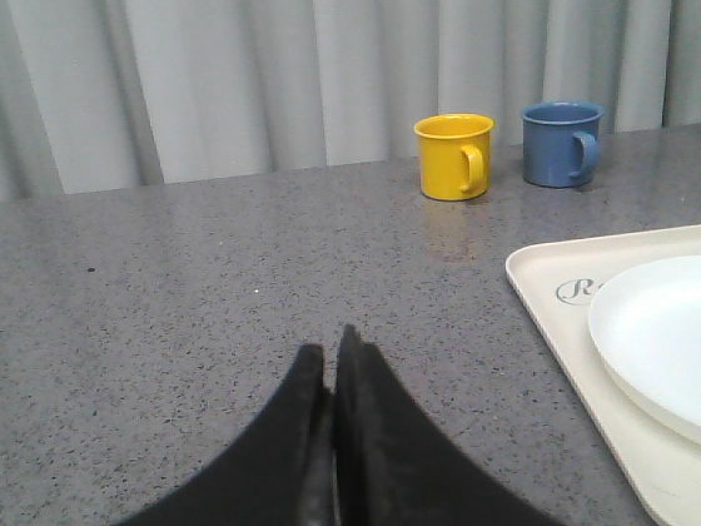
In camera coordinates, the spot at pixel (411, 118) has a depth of 74.1 centimeters.
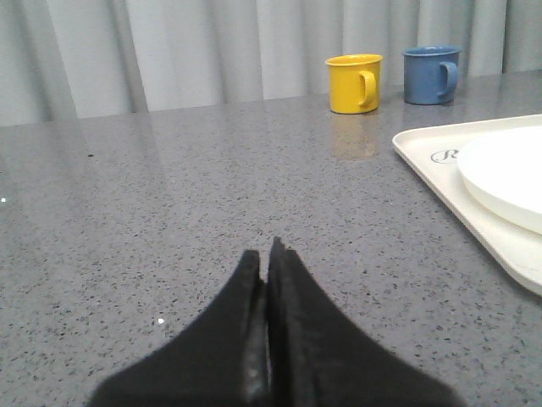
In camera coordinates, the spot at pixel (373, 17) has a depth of 67.4 centimeters.
